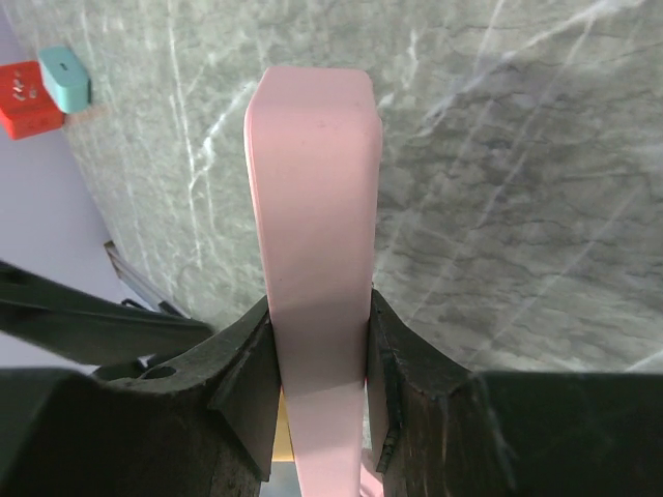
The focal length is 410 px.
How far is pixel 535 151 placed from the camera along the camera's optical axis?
132 millimetres

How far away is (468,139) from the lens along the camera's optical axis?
0.478 feet

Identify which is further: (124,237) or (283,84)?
(124,237)

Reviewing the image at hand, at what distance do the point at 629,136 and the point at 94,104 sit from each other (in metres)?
0.445

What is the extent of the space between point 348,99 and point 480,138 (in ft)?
0.245

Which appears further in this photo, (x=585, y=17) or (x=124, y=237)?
(x=124, y=237)

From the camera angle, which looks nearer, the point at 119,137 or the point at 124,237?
the point at 119,137

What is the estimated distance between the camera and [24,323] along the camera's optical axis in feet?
0.537

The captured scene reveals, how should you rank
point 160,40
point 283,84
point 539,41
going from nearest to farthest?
point 283,84 → point 539,41 → point 160,40

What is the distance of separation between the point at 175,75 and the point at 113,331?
0.174 metres

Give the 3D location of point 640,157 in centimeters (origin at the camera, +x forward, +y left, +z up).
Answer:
(11.2, -8.4, 2.5)

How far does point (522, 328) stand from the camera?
6.63 inches

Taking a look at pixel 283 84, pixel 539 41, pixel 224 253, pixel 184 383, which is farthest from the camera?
pixel 224 253

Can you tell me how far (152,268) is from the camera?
0.546 m

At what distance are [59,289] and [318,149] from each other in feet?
0.476

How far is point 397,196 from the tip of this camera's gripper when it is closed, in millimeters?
61

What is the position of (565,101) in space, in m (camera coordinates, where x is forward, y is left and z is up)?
(0.119, -0.067, 0.043)

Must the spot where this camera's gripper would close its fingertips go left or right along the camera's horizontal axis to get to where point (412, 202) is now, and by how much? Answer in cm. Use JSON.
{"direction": "right", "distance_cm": 3.7}

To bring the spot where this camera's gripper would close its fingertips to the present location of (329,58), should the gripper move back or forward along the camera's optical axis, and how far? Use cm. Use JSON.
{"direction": "forward", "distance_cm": 2.2}

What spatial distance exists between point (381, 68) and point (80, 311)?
0.155 m

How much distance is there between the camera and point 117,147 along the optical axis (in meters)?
0.412

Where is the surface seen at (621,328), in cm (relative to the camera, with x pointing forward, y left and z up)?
(13.9, -9.7, -2.8)

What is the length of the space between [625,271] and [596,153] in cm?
4.0

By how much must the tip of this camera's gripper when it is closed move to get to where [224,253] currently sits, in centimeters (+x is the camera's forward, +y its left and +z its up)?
(19.9, 9.3, 1.3)

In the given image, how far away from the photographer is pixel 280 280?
10.1 centimetres

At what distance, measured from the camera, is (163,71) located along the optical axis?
0.275 meters

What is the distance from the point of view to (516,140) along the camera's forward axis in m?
0.134
